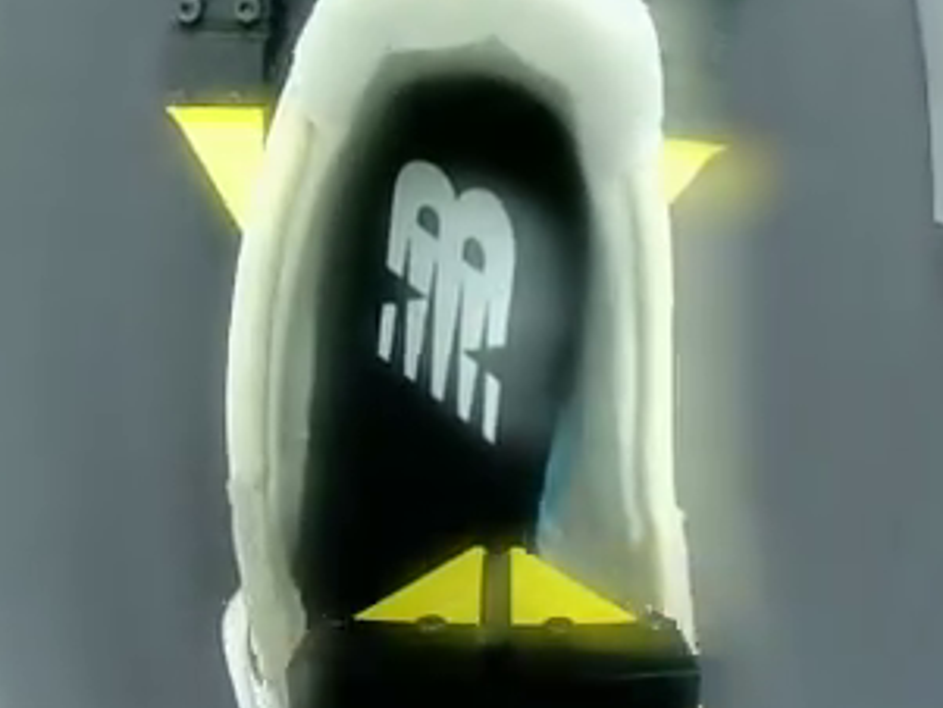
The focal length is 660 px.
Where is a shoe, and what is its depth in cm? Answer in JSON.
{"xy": [452, 280], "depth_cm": 14.0}
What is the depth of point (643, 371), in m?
0.098
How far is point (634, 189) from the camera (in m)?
0.094
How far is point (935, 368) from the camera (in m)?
0.210
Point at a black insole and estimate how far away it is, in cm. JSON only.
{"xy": [458, 217], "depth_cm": 14.0}
